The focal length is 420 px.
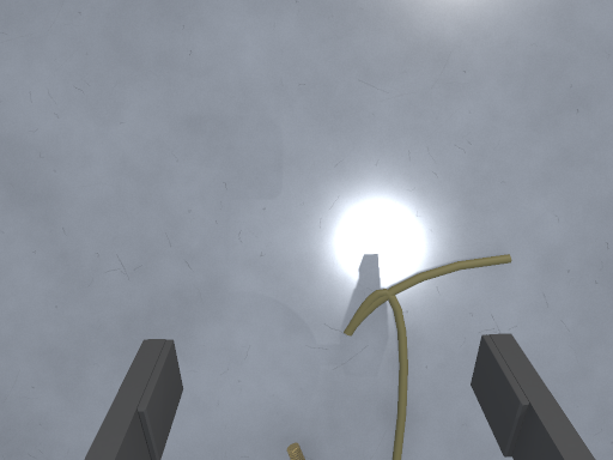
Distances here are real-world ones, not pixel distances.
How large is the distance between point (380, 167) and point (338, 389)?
131mm

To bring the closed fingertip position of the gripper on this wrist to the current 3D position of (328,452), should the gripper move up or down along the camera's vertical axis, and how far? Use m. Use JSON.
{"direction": "down", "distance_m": 0.093}

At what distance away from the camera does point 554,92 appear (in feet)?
0.761

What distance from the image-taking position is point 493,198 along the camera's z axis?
23.6 cm

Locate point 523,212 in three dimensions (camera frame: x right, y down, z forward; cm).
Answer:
(12.3, -1.0, 23.6)

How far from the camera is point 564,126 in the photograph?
0.233m

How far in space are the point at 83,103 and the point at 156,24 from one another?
61 mm

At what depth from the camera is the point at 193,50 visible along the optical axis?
0.235m

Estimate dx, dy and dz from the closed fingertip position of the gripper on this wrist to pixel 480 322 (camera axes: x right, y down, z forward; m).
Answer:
(0.094, 0.015, 0.119)

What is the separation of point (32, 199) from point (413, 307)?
0.753 ft

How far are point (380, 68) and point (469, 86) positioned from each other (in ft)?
0.168

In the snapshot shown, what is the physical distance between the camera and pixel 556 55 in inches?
9.10

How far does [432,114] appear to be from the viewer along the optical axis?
0.768ft

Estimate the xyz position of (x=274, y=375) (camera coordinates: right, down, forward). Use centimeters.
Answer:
(-1.9, 8.5, 24.4)

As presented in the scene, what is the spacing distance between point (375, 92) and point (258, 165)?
0.078 metres

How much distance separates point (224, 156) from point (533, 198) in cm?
17.7

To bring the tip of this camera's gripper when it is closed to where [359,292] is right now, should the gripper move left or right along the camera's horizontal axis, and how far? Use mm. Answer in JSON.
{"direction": "right", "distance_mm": 25}

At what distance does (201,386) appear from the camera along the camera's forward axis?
0.245 meters

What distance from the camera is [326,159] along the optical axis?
0.777 ft

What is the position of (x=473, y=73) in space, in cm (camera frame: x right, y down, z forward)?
(9.3, -8.7, 23.3)

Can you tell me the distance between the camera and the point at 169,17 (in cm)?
23.5

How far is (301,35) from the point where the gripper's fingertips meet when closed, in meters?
0.186
